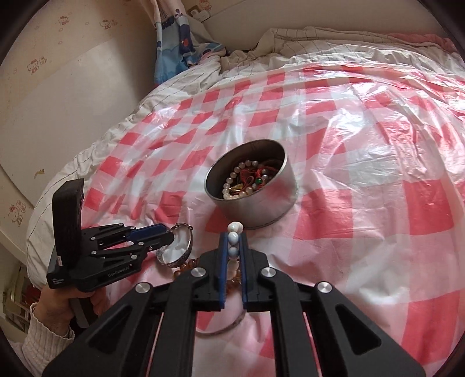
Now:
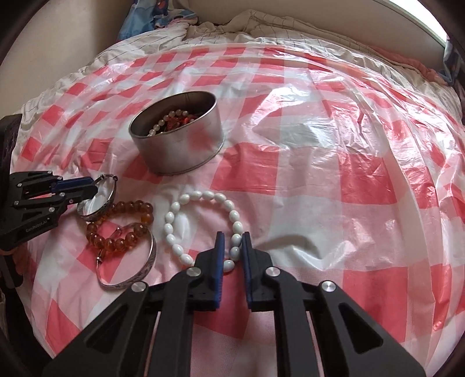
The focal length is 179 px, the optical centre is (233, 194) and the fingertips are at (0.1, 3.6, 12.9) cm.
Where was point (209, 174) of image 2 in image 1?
[292, 225]
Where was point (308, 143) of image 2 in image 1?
[375, 181]
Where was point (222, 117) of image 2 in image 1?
[291, 162]
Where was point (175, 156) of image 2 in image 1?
[258, 212]
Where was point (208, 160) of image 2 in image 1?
[287, 210]
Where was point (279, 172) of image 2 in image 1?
[354, 215]
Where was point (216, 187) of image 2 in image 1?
[300, 237]
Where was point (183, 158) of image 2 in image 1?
[265, 213]
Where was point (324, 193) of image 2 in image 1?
[395, 229]
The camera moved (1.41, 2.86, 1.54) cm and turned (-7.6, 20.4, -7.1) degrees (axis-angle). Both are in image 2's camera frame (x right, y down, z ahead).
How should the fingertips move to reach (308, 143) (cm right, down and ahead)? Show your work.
Match in image 1: (375, 181)
Lens distortion: too large to triangulate
Estimated depth ≈ 15.6 cm
Right of the camera ≈ 7.2 cm
Down from the camera ≈ -4.9 cm
From the fingertips = (right, down, depth) - fingertips = (7.2, -4.9, 15.6) - (0.1, 3.6, 12.9) = (7.1, -8.5, 2.7) cm
Between the fingers? no
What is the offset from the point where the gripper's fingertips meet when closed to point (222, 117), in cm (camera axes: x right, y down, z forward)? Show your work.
Match in image 1: (291, 162)
Lens distortion: too large to triangulate
Estimated depth ≈ 21.4 cm
Right of the camera ≈ -1.4 cm
Down from the camera ≈ -9.8 cm
From the fingertips = (right, down, depth) - fingertips = (-1.4, -9.8, 21.4) - (0.1, 3.6, 12.9) = (-1.5, -13.4, 8.5) cm
Between the fingers? no
